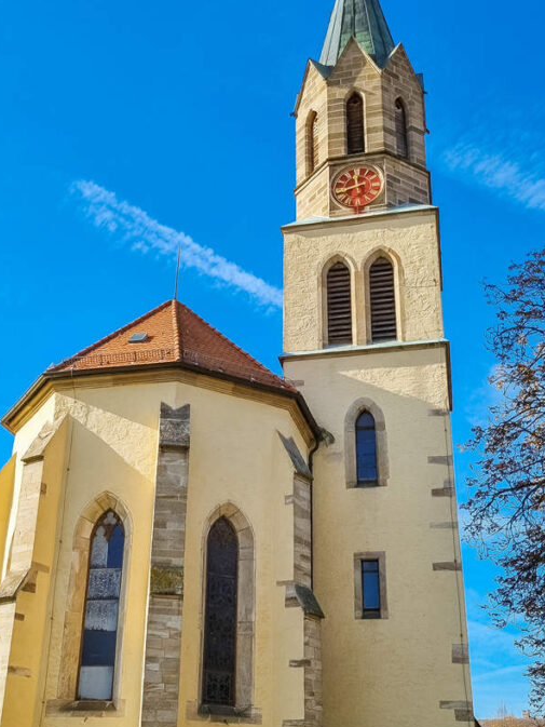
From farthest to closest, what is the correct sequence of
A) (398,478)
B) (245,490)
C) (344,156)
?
1. (344,156)
2. (398,478)
3. (245,490)

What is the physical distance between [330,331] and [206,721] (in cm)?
1121

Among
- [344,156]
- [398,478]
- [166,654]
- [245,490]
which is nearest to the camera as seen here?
[166,654]

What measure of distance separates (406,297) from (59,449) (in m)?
10.4

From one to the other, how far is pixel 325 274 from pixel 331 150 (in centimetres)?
380

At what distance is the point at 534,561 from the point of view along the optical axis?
52.1 ft

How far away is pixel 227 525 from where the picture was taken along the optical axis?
1582 centimetres

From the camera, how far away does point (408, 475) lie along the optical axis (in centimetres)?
1994

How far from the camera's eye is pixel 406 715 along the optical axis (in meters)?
17.5

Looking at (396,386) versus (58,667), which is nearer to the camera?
(58,667)

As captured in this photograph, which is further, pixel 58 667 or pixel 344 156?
pixel 344 156

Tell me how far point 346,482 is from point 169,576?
6.98 meters

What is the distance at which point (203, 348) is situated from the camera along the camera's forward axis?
1789 cm

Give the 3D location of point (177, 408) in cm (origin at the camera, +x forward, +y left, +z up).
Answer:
(1576, 176, -84)

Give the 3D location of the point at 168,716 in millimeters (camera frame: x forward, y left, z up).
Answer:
(13108, 1637, -5595)

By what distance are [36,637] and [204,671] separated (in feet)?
9.66

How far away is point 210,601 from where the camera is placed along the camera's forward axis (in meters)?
15.0

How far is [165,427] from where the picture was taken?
50.6 feet

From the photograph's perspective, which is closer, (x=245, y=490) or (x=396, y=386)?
(x=245, y=490)

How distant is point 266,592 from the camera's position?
50.5 ft

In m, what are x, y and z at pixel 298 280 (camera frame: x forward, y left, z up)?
(23.21, -0.68, 2.20)

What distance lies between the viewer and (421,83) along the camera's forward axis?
2620 cm

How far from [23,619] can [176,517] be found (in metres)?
3.08
